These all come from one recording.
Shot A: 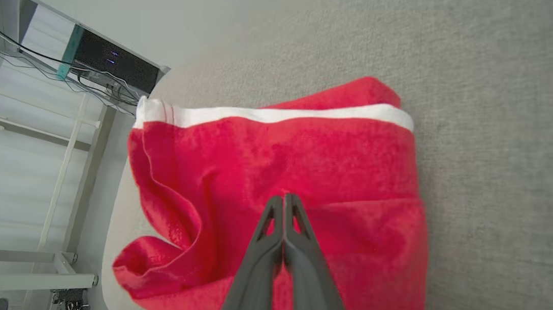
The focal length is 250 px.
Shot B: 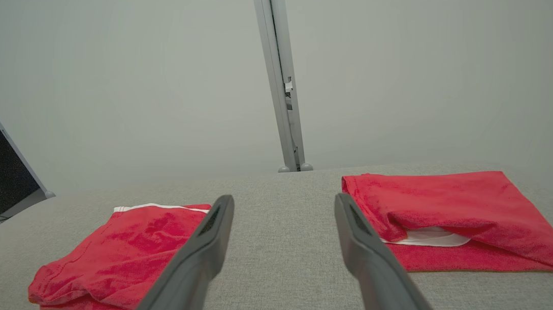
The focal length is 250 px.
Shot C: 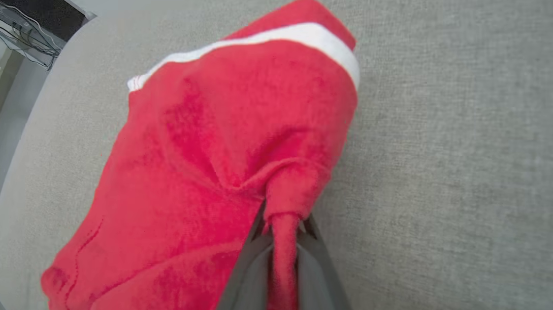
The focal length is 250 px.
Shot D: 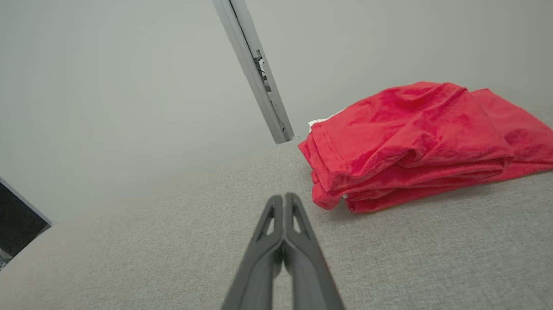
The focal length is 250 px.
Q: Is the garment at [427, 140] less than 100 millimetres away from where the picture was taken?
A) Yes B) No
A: B) No
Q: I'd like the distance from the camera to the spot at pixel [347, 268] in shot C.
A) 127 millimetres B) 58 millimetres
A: A) 127 millimetres
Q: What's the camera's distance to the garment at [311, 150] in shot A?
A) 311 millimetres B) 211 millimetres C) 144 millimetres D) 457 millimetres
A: C) 144 millimetres
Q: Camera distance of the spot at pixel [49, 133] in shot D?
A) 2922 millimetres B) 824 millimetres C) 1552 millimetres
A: B) 824 millimetres
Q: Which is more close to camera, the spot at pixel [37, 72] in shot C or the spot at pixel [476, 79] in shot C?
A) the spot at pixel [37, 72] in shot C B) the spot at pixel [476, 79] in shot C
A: B) the spot at pixel [476, 79] in shot C
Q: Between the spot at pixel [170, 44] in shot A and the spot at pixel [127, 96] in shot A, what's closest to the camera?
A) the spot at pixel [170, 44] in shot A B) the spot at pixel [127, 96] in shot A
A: A) the spot at pixel [170, 44] in shot A
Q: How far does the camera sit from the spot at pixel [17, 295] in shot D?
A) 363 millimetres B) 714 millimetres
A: A) 363 millimetres
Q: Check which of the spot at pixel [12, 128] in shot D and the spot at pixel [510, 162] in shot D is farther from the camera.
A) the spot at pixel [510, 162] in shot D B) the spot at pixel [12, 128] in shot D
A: B) the spot at pixel [12, 128] in shot D
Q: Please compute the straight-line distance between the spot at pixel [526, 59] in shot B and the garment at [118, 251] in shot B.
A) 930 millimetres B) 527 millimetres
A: A) 930 millimetres
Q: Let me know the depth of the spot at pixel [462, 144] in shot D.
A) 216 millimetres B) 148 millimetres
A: A) 216 millimetres
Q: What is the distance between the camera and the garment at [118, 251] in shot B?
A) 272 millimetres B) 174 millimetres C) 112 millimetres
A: A) 272 millimetres
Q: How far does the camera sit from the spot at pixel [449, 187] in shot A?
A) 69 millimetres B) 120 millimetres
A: B) 120 millimetres
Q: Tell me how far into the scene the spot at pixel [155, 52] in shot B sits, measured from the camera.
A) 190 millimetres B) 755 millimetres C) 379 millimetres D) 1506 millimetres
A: B) 755 millimetres
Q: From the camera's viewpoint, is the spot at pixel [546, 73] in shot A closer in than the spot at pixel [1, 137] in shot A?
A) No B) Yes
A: B) Yes
